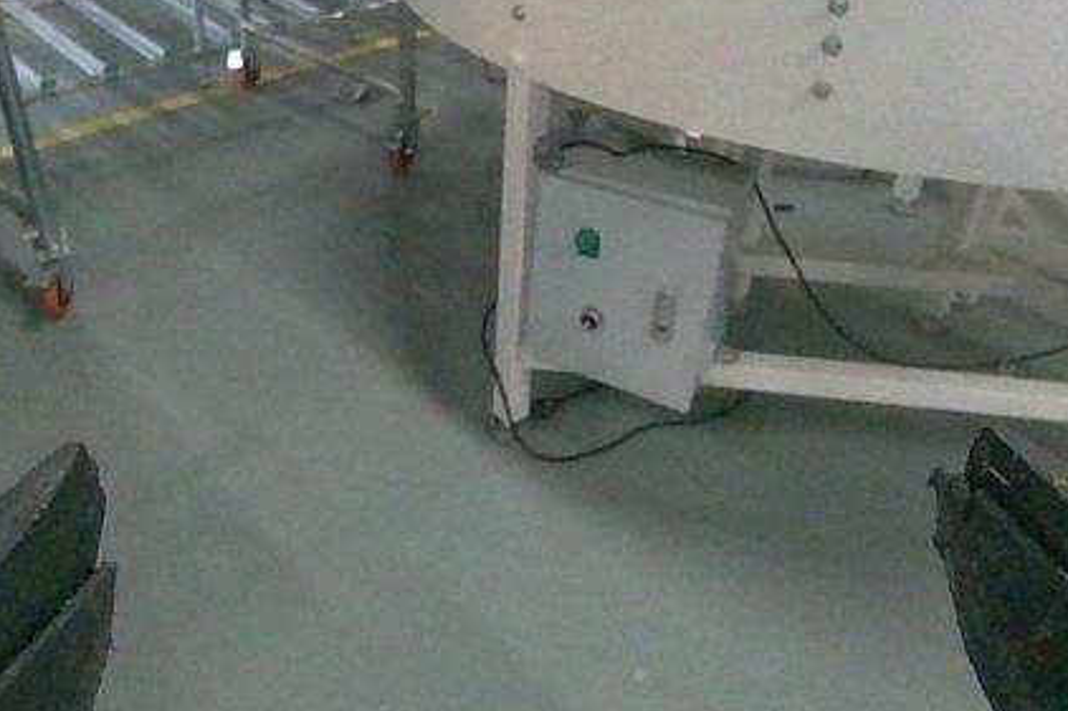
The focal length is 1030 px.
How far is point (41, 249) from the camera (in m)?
1.807
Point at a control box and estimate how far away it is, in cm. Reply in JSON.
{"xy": [631, 284], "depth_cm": 136.6}
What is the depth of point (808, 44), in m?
1.051
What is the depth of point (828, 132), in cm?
108.8
